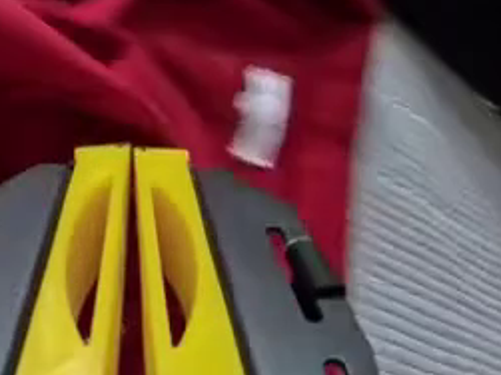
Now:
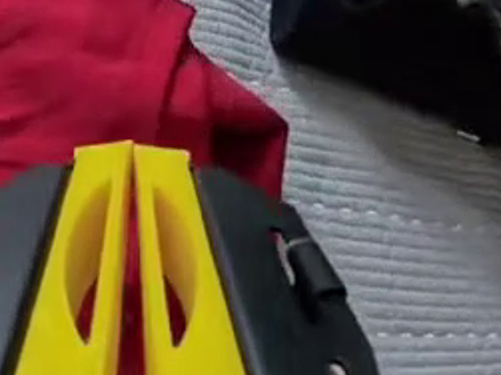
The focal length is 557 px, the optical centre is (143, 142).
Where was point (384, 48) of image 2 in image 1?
[449, 4]
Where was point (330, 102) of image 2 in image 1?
[395, 35]
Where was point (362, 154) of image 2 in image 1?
[420, 77]
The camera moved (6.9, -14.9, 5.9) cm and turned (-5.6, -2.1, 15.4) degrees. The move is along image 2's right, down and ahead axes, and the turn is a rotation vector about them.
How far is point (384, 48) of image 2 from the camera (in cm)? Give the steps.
In image 1: (449, 4)
Lens distortion: too large to triangulate
Depth: about 30.6 cm
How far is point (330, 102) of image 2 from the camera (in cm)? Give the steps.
In image 1: (395, 35)
Lens distortion: too large to triangulate
Depth: about 32.8 cm
